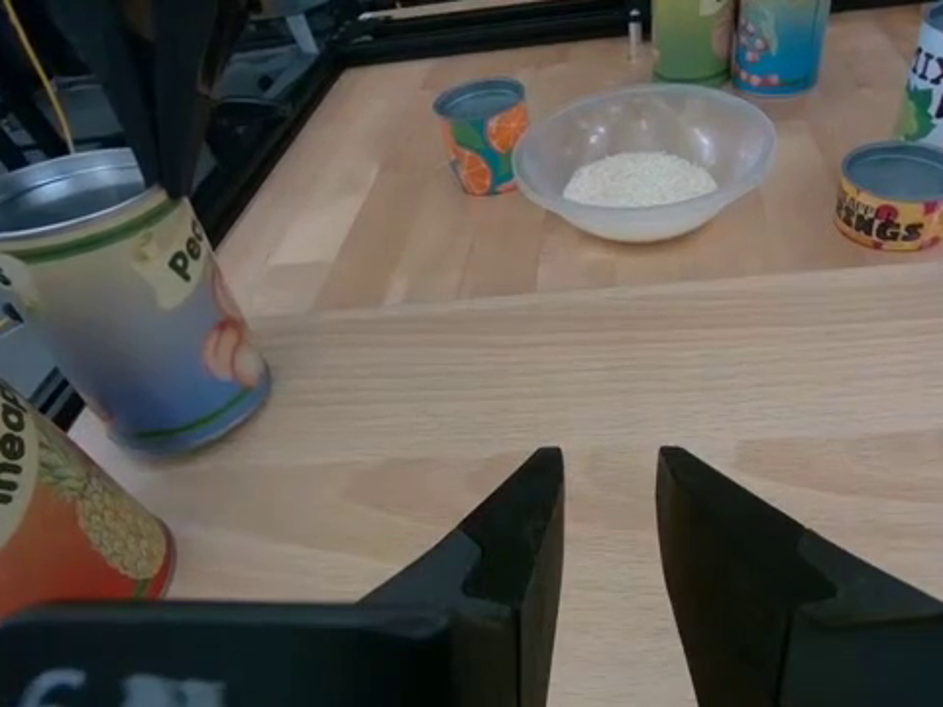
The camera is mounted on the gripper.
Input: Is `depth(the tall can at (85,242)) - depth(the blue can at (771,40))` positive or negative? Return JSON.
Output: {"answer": "negative"}
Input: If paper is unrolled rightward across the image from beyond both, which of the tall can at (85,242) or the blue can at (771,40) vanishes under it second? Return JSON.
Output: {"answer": "the blue can"}
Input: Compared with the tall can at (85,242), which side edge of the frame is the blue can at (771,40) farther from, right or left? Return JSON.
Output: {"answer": "left"}
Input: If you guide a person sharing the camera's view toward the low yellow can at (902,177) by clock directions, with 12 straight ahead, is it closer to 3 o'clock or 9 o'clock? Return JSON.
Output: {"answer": "3 o'clock"}
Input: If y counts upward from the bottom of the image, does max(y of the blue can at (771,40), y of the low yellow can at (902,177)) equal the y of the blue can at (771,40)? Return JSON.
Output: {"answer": "yes"}
